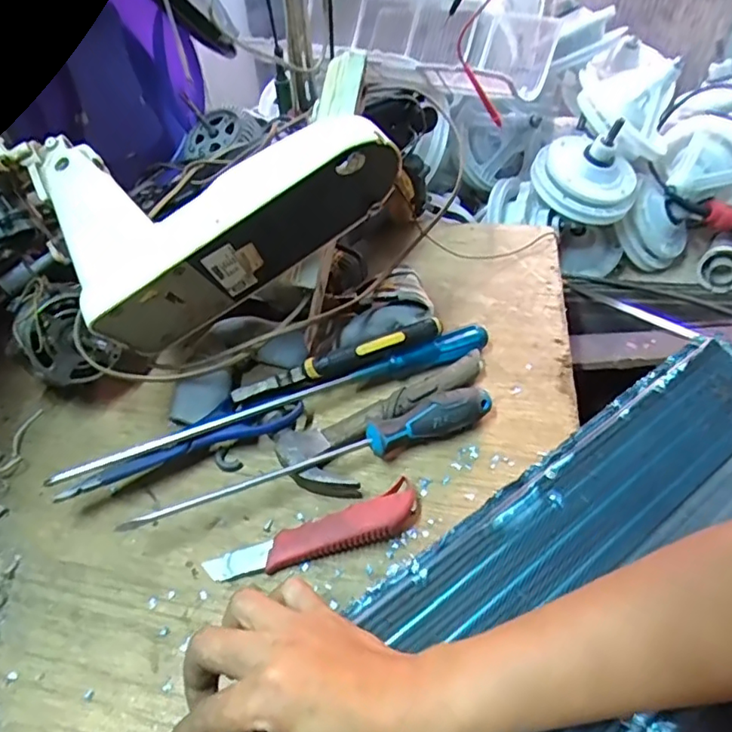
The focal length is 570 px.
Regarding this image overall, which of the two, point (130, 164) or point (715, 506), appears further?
point (130, 164)

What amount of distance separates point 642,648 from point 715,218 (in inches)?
29.73

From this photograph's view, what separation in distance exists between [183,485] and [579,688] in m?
0.327

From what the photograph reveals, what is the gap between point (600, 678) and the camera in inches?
10.72

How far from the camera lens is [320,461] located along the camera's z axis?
0.453m

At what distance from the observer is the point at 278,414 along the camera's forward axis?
1.589ft

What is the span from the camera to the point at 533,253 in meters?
0.655

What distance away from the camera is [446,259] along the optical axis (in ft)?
2.075

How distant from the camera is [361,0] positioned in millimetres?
813

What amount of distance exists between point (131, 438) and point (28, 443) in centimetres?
9.2

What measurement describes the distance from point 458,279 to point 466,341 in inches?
4.57

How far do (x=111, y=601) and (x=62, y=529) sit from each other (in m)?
0.080

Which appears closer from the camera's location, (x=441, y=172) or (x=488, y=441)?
(x=488, y=441)

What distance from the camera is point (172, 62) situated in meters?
0.760

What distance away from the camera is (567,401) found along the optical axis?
1.693ft

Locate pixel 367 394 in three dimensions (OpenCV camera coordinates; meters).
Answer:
(0.001, 0.026, 0.532)

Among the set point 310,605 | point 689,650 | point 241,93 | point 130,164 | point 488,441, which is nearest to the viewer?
point 689,650

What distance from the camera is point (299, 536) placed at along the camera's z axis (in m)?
0.420

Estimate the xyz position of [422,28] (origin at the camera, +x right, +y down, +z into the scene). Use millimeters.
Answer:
(79, -471, 798)

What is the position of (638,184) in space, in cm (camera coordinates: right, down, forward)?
(38.6, -25.7, 80.9)

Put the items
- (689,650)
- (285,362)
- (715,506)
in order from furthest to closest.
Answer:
(285,362)
(715,506)
(689,650)

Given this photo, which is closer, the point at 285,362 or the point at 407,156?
the point at 285,362

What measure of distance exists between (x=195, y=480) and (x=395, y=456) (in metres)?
0.168
